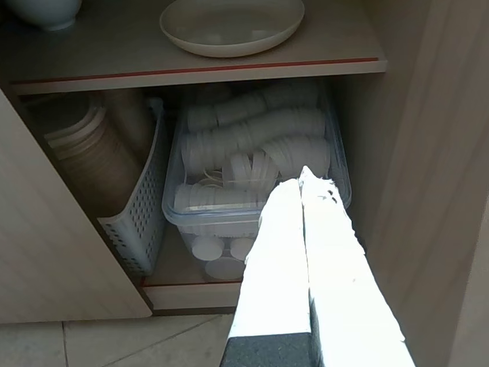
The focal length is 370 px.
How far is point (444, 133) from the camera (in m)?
0.327
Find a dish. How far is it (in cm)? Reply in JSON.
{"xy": [231, 26], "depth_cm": 55.6}
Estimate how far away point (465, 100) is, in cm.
28.9
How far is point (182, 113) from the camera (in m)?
0.745
